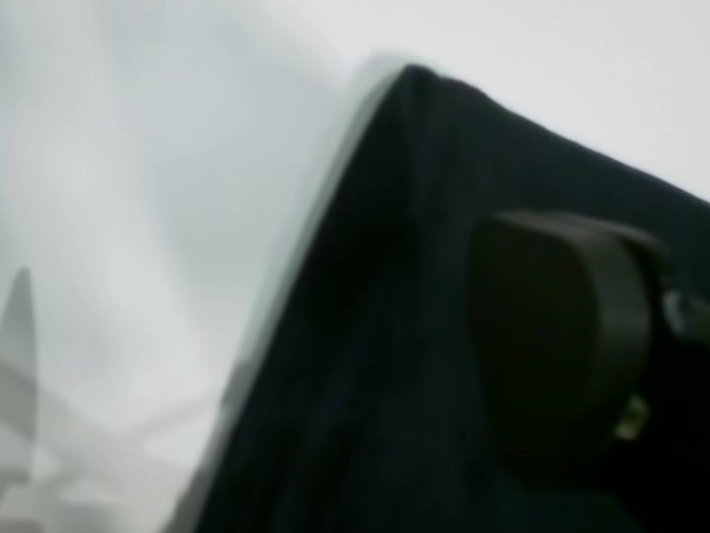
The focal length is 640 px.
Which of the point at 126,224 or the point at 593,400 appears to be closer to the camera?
the point at 593,400

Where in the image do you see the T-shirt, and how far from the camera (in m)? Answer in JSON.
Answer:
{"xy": [406, 394], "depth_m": 0.153}

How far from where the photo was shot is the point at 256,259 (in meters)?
0.151

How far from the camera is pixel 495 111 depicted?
0.161 metres

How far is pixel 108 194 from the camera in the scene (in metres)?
0.146

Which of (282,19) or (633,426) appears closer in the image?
(633,426)

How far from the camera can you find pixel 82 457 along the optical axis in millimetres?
143

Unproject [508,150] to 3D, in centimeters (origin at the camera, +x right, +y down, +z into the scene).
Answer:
(3.5, -2.8, 16.1)

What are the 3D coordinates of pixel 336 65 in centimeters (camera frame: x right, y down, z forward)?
(-0.5, -4.9, 15.7)

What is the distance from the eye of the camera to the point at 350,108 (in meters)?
0.157

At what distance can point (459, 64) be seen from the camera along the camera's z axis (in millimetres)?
162

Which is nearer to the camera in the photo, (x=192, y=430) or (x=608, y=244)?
(x=608, y=244)

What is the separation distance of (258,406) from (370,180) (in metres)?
0.059

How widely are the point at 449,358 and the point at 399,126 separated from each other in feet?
0.183

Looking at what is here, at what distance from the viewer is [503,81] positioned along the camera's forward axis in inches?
6.42

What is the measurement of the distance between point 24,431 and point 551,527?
0.124m

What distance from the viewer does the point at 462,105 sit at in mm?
159

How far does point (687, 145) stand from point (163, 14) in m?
0.129
